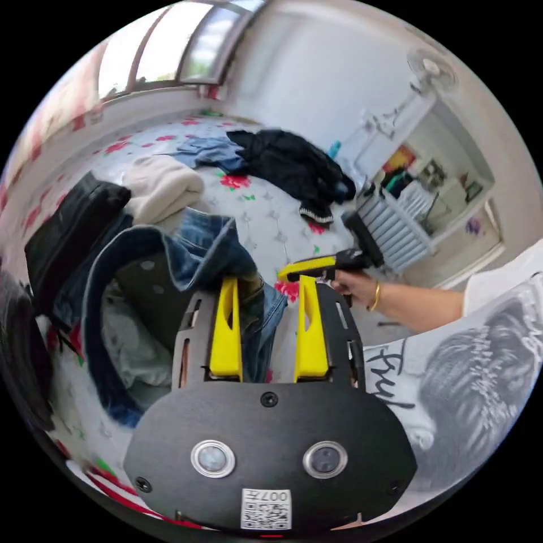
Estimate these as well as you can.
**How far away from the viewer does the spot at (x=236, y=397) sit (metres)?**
0.05 m

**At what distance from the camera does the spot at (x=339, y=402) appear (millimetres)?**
44 mm

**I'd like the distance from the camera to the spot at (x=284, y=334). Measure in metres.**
0.37 m

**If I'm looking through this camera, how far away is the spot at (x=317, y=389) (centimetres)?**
5 cm

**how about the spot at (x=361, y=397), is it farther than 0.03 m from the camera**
yes

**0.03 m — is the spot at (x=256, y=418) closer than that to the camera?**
no

